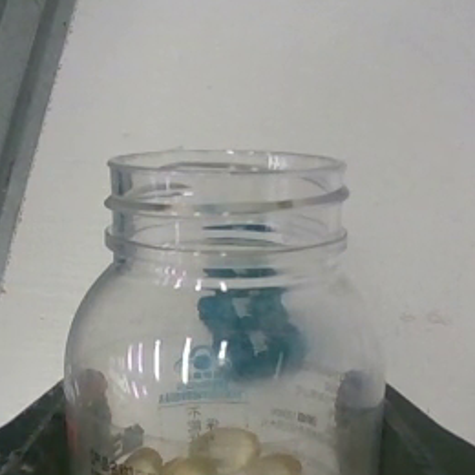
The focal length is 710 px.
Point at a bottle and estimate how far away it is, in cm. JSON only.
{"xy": [223, 375], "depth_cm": 9.6}
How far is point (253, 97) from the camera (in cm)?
36.7
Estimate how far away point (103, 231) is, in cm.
34.1
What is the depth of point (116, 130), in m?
0.362
